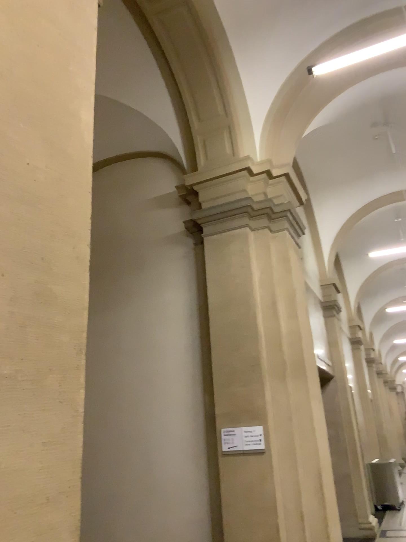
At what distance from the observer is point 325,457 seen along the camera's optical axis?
14.5ft

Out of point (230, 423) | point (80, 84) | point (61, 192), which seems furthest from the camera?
point (230, 423)

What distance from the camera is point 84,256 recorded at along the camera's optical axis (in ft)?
5.20

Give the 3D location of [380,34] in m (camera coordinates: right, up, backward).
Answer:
(1.32, 1.75, -3.36)

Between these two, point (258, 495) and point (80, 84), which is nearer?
point (80, 84)

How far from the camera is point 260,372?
457cm

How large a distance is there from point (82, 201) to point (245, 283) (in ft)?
11.1

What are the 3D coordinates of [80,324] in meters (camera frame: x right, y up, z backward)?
(-0.40, -0.18, -1.48)

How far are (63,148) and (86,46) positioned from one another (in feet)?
1.87

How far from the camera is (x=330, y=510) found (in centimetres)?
424

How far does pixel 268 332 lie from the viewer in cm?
473

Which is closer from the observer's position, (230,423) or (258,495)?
(258,495)

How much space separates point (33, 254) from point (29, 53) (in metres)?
0.72

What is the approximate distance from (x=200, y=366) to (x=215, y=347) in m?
0.34

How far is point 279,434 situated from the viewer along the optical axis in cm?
441

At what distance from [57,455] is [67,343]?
1.07ft

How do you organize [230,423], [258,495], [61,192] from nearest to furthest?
[61,192]
[258,495]
[230,423]

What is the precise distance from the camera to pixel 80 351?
1.45 metres

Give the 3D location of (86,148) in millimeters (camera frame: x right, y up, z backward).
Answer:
(-447, 462, -1724)

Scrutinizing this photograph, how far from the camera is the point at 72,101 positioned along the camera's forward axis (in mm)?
1727

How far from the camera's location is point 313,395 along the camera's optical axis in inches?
181

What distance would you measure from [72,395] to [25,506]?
32 cm

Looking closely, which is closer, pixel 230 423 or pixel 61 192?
pixel 61 192
